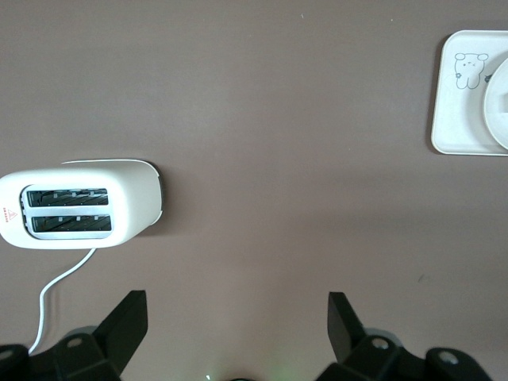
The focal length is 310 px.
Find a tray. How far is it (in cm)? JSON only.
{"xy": [473, 53], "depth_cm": 55.9}
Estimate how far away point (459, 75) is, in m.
0.567
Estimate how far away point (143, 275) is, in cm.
66.3
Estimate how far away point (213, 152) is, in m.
0.611
